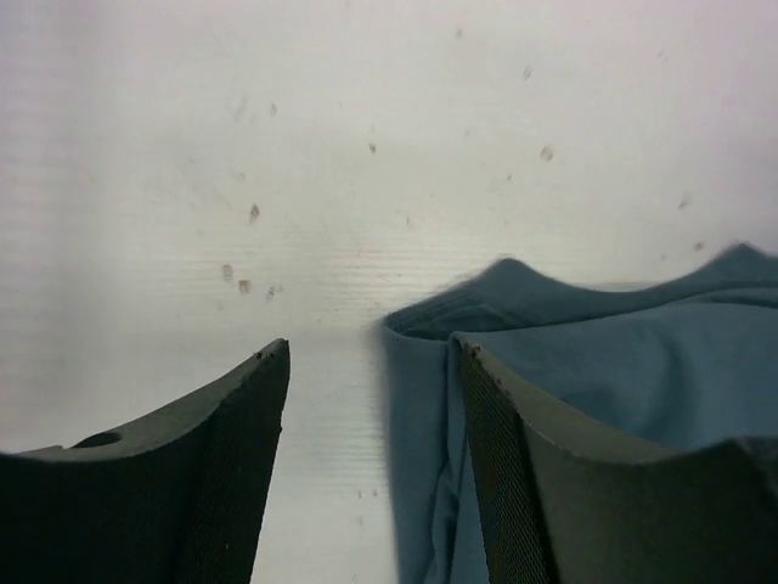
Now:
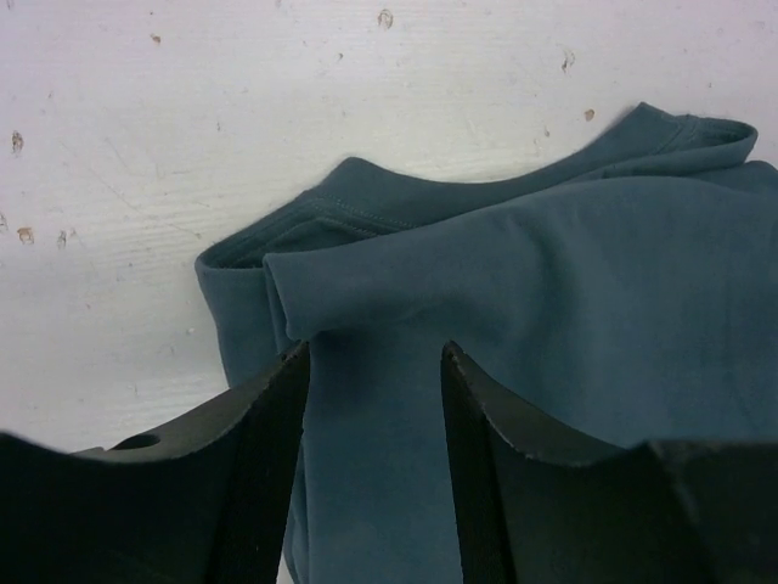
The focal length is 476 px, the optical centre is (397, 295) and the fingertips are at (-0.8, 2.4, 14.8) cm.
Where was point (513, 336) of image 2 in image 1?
[638, 427]
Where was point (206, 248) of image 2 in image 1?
[381, 316]
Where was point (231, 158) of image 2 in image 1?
[413, 246]
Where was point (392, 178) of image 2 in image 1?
[540, 279]
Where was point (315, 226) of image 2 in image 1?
[477, 311]
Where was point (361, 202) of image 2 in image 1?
[514, 295]
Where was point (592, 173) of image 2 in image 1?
[702, 296]
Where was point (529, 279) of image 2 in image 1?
[658, 380]
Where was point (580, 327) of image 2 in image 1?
[697, 428]
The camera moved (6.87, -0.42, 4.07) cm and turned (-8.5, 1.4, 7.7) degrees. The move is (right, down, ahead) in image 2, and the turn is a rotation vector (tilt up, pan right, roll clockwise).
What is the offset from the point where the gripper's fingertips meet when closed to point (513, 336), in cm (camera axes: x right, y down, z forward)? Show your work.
Same point in image 1: (638, 427)
Lens distortion: small
Without the rotation = (638, 427) rotated by (8.5, -1.4, -7.7) degrees = (628, 321)
Shift in x = 628 − 513 = 115 px
Pixels from centre = 628 − 397 = 231 px
Depth = (focal length × move right − pixels from centre × move ahead) ÷ shift = (476 × 6.87 − 231 × 4.07) ÷ 115 = (3270.12 − 940.17) ÷ 115 = 2329.95 ÷ 115 = 20.3 cm
Right of the camera = (x − centre x) × depth ÷ focal length = (513 − 397) × 20.3 ÷ 476 = 4.9 cm
Down from the camera = (y − centre y) × depth ÷ focal length = (336 − 295) × 20.3 ÷ 476 = 1.7 cm
Offset = (right, down, depth) − fingertips = (4.9, 1.7, 20.3) − (-0.8, 2.4, 14.8) = (5.7, -0.7, 5.5) cm
Would closing now pinch that exact spot? no
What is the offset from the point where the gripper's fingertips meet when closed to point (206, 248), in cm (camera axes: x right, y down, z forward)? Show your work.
Same point in image 1: (381, 316)
Lens distortion: small
Without the rotation = (381, 316) rotated by (8.5, -1.4, -7.7) degrees = (367, 248)
Shift in x = 367 − 206 = 161 px
Pixels from centre = 367 − 397 = -30 px
Depth = (focal length × move right − pixels from centre × move ahead) ÷ shift = (476 × 6.87 − (-30) × 4.07) ÷ 161 = (3270.12 − (-122.1)) ÷ 161 = 3392.22 ÷ 161 = 21.1 cm
Right of the camera = (x − centre x) × depth ÷ focal length = (206 − 397) × 21.1 ÷ 476 = -8.5 cm
Down from the camera = (y − centre y) × depth ÷ focal length = (248 − 295) × 21.1 ÷ 476 = -2.1 cm
Offset = (right, down, depth) − fingertips = (-8.5, -2.1, 21.1) − (-0.8, 2.4, 14.8) = (-7.7, -4.5, 6.3) cm
Would closing now pinch that exact spot? no
